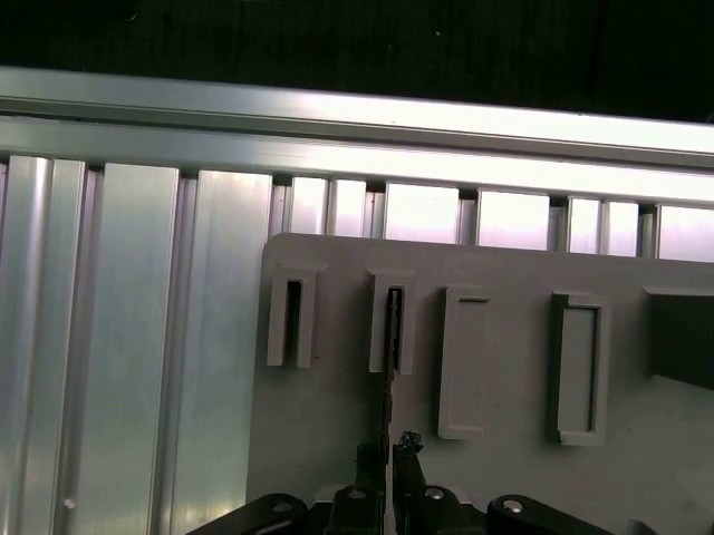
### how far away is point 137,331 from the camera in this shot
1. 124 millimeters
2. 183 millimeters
2

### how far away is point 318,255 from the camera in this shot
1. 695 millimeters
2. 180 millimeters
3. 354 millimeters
2

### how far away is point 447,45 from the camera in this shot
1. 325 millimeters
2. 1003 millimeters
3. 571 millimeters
2

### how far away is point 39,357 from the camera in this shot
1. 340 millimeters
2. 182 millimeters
2

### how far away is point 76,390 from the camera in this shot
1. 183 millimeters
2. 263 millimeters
1

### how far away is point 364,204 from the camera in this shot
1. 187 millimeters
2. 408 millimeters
1

